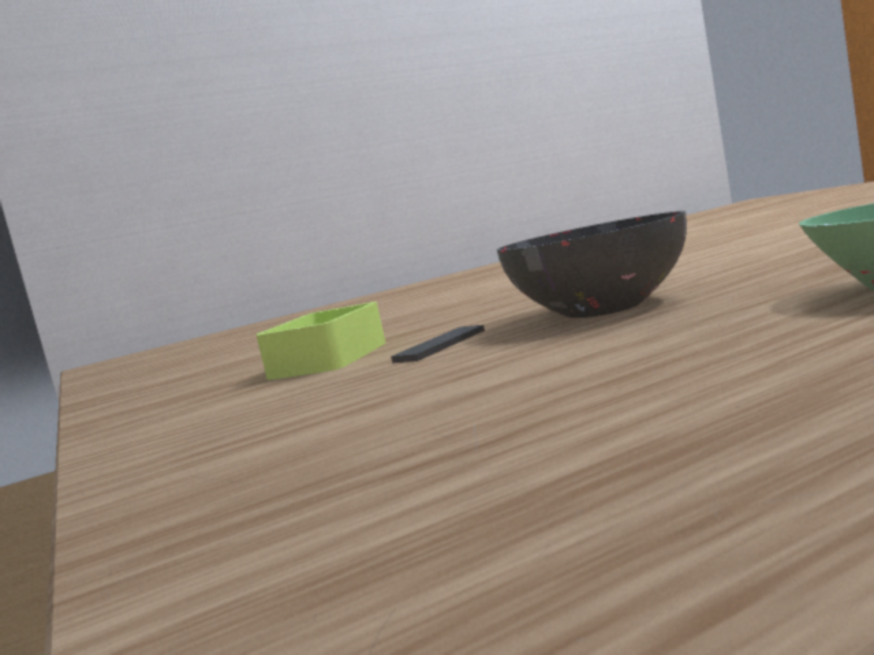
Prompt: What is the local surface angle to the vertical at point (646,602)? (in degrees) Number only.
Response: 90

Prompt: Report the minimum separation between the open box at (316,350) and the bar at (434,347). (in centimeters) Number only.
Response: 3.6

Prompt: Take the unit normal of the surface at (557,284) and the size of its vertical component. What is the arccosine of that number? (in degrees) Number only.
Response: 58

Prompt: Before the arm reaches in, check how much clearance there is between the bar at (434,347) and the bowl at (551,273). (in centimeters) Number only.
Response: 3.0

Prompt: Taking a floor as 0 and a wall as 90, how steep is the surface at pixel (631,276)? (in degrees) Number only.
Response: 54

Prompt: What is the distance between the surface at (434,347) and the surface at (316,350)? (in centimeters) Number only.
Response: 7.0

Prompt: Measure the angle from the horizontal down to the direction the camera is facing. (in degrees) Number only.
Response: 8

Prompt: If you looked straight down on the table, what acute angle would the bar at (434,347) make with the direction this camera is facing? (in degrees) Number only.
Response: 37

